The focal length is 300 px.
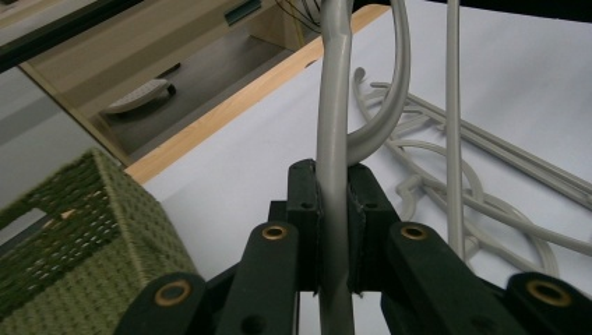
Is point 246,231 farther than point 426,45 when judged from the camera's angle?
No

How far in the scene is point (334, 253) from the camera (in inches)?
3.38

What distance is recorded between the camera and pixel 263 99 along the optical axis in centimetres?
50.9

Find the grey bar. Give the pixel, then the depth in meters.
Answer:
[334,161], 0.094 meters

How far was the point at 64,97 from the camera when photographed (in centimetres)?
117.9

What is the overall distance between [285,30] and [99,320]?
1.738m

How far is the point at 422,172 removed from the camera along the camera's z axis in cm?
31.4

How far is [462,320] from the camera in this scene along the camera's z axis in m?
0.046

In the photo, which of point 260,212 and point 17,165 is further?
point 17,165

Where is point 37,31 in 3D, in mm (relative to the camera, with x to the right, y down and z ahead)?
(-717, -376, 834)

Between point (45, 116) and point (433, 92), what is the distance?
1349mm

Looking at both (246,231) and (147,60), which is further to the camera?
(147,60)

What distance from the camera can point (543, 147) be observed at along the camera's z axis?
1.050 feet

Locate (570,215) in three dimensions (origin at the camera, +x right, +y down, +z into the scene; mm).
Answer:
(246, 44, 269)

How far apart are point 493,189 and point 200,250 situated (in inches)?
12.63

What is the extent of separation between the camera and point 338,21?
0.337ft

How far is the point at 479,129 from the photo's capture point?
1.129ft

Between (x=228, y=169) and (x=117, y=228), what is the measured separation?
159 millimetres
